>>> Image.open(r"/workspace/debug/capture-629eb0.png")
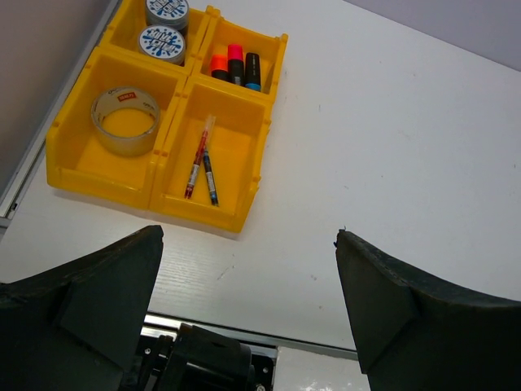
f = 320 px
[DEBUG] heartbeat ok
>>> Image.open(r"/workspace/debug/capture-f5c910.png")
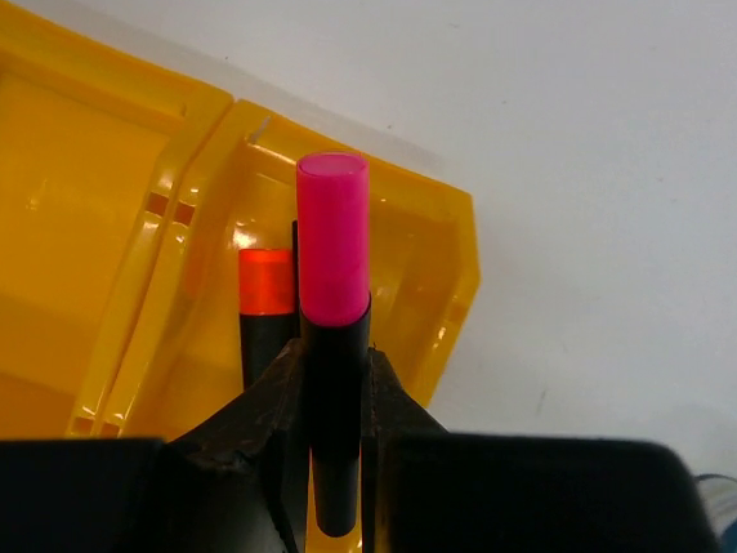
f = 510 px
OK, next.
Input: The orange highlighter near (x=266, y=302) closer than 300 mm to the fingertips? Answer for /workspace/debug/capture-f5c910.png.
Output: yep
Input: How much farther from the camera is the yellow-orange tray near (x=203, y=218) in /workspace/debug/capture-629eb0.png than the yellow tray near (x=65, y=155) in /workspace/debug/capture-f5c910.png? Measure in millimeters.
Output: 162 mm
